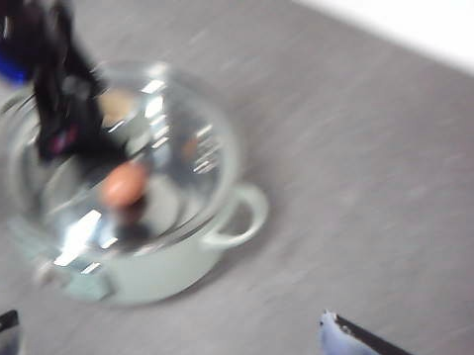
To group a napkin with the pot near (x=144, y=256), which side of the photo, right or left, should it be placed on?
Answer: Left.
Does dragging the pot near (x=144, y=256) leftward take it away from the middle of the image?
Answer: Yes.
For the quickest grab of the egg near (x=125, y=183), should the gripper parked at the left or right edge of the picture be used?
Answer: Left.
